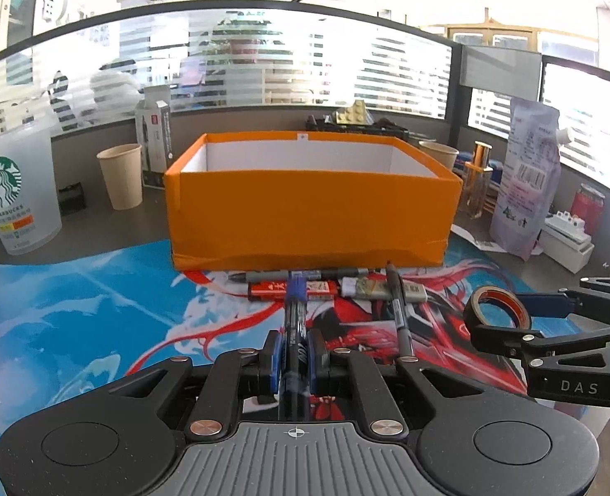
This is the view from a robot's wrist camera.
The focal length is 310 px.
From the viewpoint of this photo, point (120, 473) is 0.04 m away.
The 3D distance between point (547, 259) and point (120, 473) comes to 0.52 m.
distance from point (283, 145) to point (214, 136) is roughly 0.10 m
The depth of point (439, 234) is 0.30 m.
